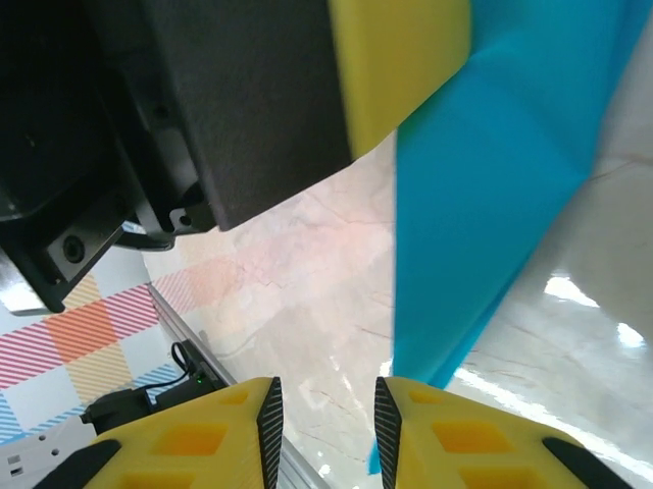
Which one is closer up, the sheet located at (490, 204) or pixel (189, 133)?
Pixel (189, 133).
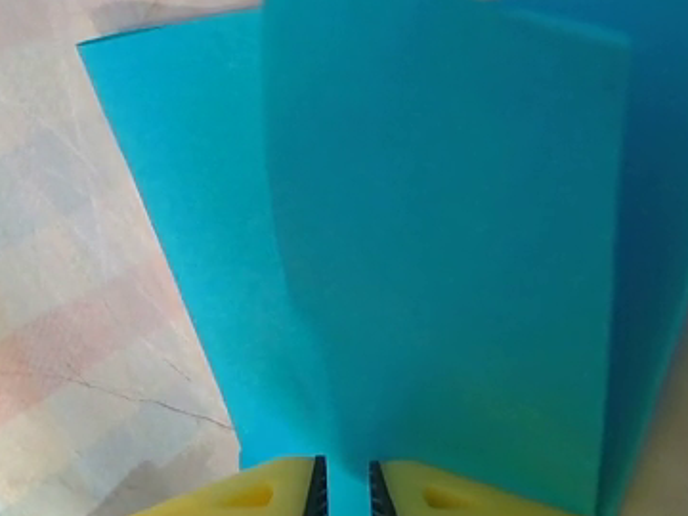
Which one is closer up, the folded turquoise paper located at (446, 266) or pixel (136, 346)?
The folded turquoise paper located at (446, 266).
